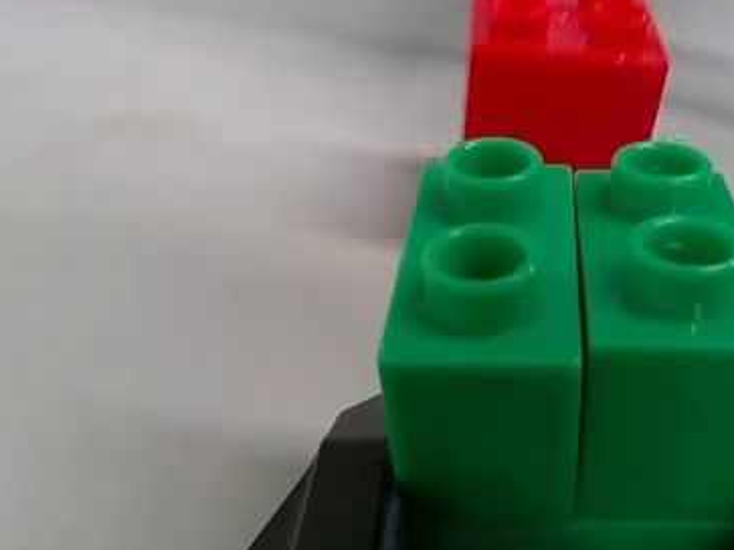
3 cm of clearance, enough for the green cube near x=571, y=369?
Yes.
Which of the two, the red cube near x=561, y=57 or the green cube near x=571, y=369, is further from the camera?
The red cube.
